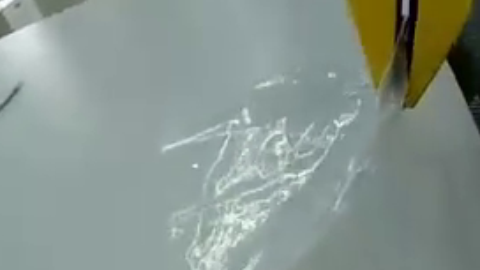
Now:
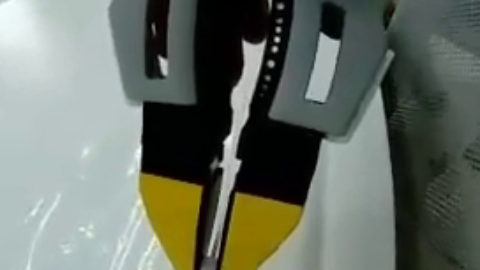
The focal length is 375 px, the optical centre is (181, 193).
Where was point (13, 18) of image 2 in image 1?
[39, 39]
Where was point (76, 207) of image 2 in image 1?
[134, 218]
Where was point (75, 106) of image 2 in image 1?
[123, 115]
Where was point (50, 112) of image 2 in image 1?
[93, 121]
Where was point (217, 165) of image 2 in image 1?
moved
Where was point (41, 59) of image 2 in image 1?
[78, 72]
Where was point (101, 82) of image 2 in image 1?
[151, 91]
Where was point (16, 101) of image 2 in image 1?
[53, 112]
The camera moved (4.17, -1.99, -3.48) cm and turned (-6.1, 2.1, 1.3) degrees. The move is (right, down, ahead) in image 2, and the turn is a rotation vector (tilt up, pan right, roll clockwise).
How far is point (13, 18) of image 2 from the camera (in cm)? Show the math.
Same point in image 1: (39, 39)
Lens distortion: too large to triangulate
Depth by eye: about 77.4 cm
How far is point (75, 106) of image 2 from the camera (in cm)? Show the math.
Same point in image 1: (123, 115)
Lens distortion: too large to triangulate
Depth by eye: about 38.5 cm
